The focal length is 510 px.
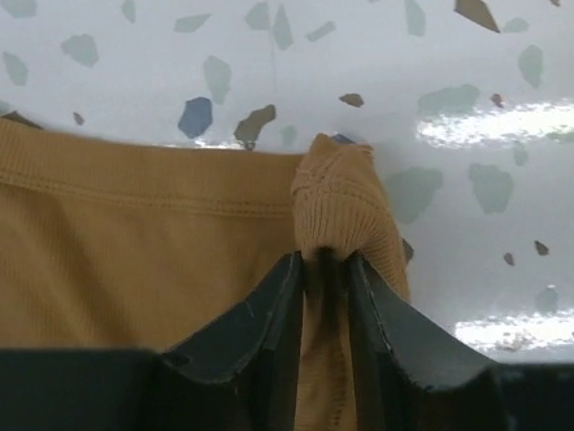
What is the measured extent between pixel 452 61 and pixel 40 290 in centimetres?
17.2

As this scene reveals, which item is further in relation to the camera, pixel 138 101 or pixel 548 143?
pixel 138 101

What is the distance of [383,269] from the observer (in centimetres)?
15.7

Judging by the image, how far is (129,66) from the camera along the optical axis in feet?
0.631

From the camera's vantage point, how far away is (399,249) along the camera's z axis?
161 millimetres

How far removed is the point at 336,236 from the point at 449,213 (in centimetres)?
5.5

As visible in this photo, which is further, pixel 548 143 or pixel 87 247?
pixel 87 247

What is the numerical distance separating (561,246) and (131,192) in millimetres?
157

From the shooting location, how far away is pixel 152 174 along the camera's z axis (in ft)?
0.626

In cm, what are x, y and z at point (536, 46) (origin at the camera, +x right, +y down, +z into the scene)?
(8.6, -5.8, 16.7)

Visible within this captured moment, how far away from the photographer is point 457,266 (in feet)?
0.596

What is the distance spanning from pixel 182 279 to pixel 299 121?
0.239 feet

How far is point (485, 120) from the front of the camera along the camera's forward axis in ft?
0.568

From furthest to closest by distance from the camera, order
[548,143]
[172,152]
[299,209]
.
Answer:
[172,152] → [548,143] → [299,209]

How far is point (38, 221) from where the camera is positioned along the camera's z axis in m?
0.198

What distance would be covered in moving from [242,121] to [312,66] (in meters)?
0.032

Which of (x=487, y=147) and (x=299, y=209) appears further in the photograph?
(x=487, y=147)

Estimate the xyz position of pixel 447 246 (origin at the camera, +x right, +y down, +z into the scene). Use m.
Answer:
(0.058, 0.011, 0.181)

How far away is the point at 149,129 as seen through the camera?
0.637 ft

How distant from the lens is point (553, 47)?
16.6 centimetres

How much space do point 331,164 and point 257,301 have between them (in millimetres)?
63

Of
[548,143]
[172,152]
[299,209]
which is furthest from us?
[172,152]

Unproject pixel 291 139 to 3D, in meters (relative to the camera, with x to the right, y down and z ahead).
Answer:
(0.002, -0.028, 0.186)
